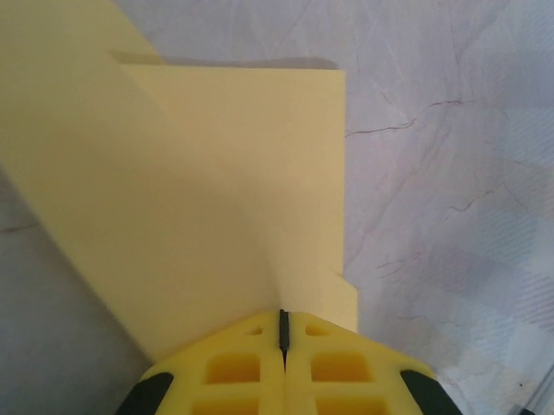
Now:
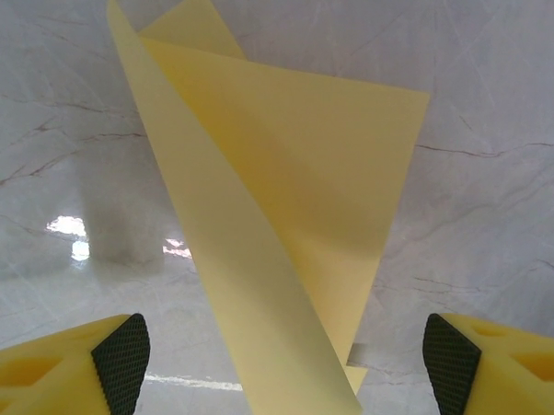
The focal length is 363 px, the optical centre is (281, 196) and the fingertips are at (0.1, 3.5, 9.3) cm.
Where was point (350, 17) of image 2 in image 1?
out of view
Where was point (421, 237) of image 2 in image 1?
[374, 226]
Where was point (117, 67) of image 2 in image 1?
out of view
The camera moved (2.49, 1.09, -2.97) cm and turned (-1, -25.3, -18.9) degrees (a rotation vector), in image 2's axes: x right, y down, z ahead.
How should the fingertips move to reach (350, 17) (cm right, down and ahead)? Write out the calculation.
Match in image 1: out of view, so can't triangulate
Estimated depth ≈ 9.5 cm
Right of the camera = (x - centre x) * depth / focal length = (350 - 281) * 9.5 / 363 = 1.8 cm
Down from the camera = (y - centre y) * depth / focal length = (17 - 196) * 9.5 / 363 = -4.7 cm
From the fingertips = (right, down, depth) - fingertips = (1.8, -4.7, 9.5) - (0.1, 3.5, 9.3) = (1.7, -8.2, 0.2) cm
Between the fingers? no
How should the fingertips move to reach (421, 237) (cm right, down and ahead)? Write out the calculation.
Match in image 1: (374, 226)
Lens distortion: small
With the camera's turn undone = (374, 226) rotated by (1, 25.3, 18.9) degrees = (558, 292)
Parallax in x = 558 - 421 = 137 px
Pixels from centre = 558 - 281 = 277 px
Depth = (focal length * move right - pixels from centre * move ahead) / parallax = (363 * 2.49 - 277 * (-2.97)) / 137 = (903.87 - (-822.69)) / 137 = 1726.56 / 137 = 12.6 cm
Right of the camera = (x - centre x) * depth / focal length = (421 - 281) * 12.6 / 363 = 4.9 cm
Down from the camera = (y - centre y) * depth / focal length = (237 - 196) * 12.6 / 363 = 1.4 cm
From the fingertips = (right, down, depth) - fingertips = (4.9, 1.4, 12.6) - (0.1, 3.5, 9.3) = (4.8, -2.1, 3.3) cm
Between the fingers? no
